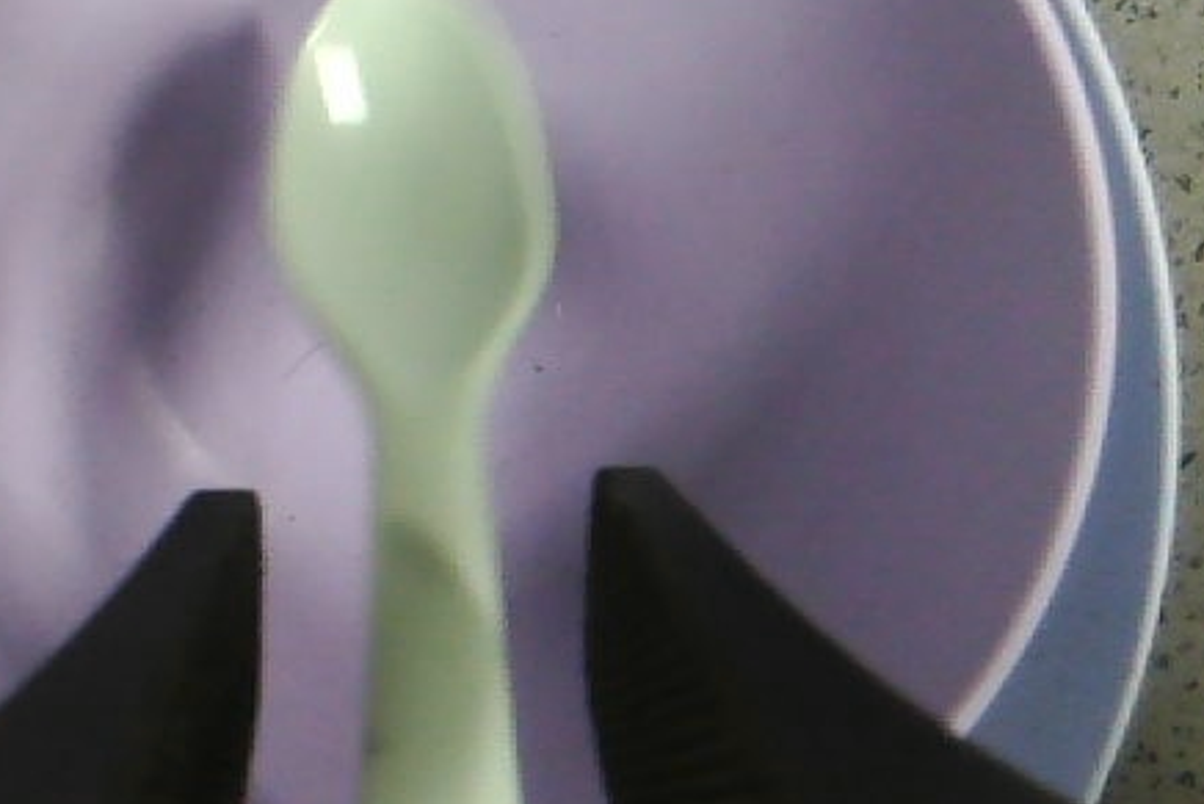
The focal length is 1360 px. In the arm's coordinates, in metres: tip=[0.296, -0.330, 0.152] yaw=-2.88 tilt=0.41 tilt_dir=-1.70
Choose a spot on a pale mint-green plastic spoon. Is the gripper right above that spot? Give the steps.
Pale mint-green plastic spoon: at (410, 153)
Going straight down, the gripper lands at: (380, 511)
Error right in the picture ≈ 0.007 m
Error up in the picture ≈ 0.039 m
Picture right, in the arm's axes = (cos(yaw), sin(yaw)) = (cos(-2.88), sin(-2.88)) = (-0.966, -0.259)
Picture up, in the arm's axes = (-sin(yaw), cos(yaw)) = (0.259, -0.966)
Move = error right × picture right + error up × picture up = 0.007 × (-0.966, -0.259) + 0.039 × (0.259, -0.966) = (0.003, -0.039) m
Target = tip + move = (0.296, -0.330) + (0.003, -0.039) = (0.299, -0.369) m
Length of the move = √(0.003² + (-0.039)²) = 0.039 m
Lined up (within 0.02 m)? 0.039 ≥ 0.02, so no
